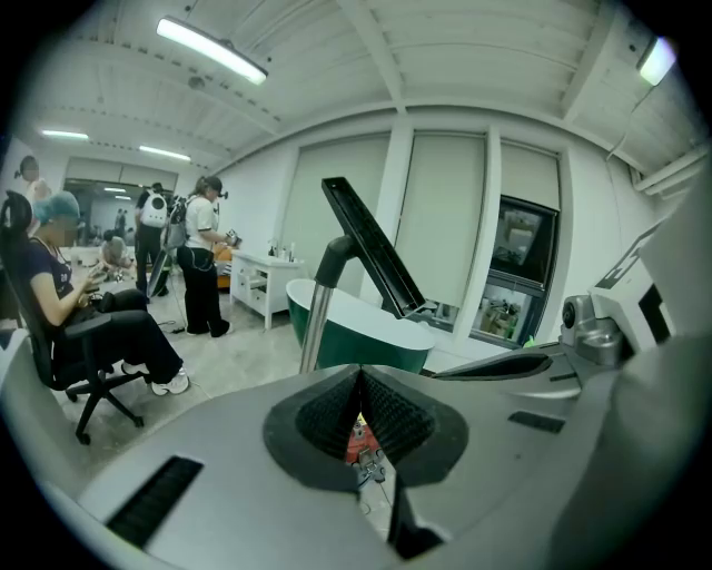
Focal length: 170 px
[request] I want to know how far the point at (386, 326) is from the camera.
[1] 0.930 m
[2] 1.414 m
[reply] 2
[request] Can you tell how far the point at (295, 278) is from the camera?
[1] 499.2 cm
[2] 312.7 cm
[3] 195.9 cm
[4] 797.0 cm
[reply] 3
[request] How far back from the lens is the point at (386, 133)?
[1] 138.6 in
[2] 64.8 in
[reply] 2
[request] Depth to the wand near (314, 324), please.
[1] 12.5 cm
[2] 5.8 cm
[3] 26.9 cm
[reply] 3
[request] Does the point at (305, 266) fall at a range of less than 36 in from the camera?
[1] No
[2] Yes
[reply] 1
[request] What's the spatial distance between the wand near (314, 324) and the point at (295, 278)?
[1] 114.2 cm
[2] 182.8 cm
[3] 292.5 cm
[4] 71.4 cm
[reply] 2
